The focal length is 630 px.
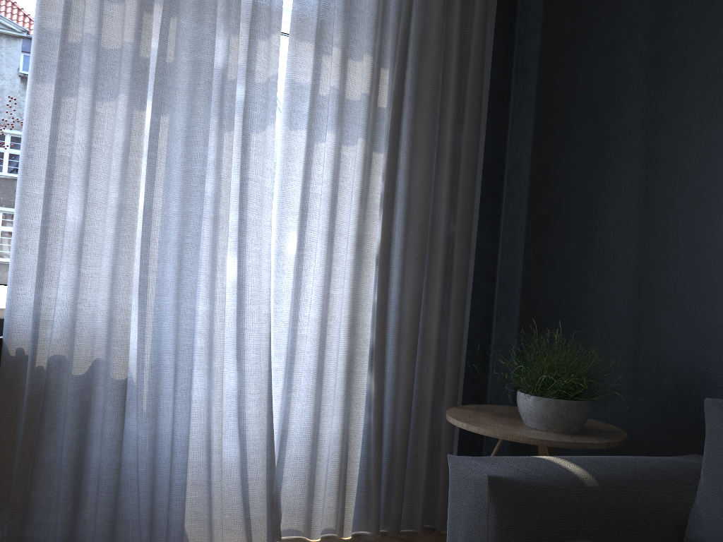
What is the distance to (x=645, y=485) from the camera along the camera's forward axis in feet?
5.34

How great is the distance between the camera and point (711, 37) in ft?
6.76

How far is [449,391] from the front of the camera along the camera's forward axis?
271cm

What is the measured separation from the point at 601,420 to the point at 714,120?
1.12 metres

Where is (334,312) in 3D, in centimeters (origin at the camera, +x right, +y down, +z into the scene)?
(-11, 13, 251)

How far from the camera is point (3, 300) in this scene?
2.43 m

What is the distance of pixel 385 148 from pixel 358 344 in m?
0.83

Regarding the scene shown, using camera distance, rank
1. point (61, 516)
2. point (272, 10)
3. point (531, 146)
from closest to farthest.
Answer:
1. point (61, 516)
2. point (272, 10)
3. point (531, 146)

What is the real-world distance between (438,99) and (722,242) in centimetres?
126

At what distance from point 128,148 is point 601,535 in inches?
75.2

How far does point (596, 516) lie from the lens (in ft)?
5.03

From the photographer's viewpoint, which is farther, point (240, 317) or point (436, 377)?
point (436, 377)

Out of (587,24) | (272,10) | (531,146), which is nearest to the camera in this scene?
(272,10)

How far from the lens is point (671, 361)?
2090 millimetres

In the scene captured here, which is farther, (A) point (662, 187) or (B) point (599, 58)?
(B) point (599, 58)

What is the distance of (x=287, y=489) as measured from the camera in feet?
8.17

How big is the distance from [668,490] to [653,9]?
1701mm

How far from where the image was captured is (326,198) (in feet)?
8.33

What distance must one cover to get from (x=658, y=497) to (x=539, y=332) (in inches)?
45.8

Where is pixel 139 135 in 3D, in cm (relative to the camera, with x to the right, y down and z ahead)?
(-79, -51, 222)

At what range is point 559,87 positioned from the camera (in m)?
2.75

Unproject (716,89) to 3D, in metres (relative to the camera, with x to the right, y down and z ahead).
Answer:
(1.15, -0.62, 2.02)

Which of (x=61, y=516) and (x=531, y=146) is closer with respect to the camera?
(x=61, y=516)
